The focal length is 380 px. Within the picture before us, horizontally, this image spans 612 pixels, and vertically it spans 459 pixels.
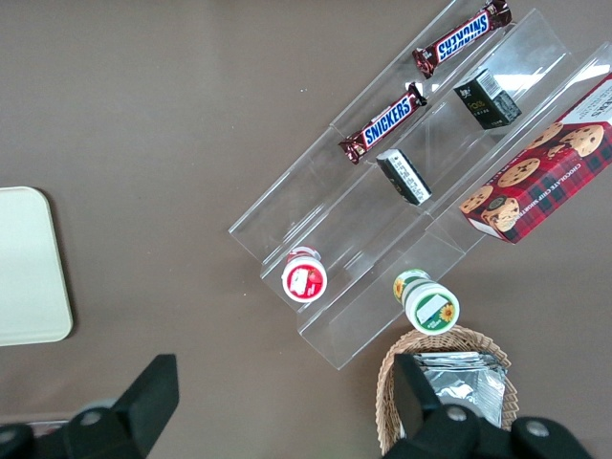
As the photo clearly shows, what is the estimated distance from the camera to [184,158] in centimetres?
57.8

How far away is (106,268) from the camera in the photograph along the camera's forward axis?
1.978 feet

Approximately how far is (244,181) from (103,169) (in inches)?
8.31

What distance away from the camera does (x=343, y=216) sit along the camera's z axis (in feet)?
1.964

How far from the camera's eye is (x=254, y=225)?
59.6 cm

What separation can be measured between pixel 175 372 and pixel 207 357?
21.09 inches

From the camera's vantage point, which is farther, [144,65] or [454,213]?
[144,65]

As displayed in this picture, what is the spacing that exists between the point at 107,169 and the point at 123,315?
233 millimetres

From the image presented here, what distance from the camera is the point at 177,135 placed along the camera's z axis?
57.1 centimetres

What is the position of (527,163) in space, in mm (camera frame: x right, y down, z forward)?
(217, -64, 384)

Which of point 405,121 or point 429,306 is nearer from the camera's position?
point 429,306

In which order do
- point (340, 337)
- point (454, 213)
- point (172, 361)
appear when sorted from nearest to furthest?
point (172, 361) → point (454, 213) → point (340, 337)

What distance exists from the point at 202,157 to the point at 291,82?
175 mm

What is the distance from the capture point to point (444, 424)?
9.7 centimetres

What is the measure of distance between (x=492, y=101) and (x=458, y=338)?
36.1cm

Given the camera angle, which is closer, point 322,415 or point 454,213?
point 454,213

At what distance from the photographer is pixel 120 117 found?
1.852ft

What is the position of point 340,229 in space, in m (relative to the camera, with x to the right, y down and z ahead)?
(0.046, 0.004, 0.603)

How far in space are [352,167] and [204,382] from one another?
0.431 meters

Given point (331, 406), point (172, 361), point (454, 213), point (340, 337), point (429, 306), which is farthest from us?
point (331, 406)

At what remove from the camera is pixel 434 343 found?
2.004 ft

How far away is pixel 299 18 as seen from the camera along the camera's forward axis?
0.550 metres

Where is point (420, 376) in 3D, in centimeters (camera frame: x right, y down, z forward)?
(3.5, 4.9, 12.4)
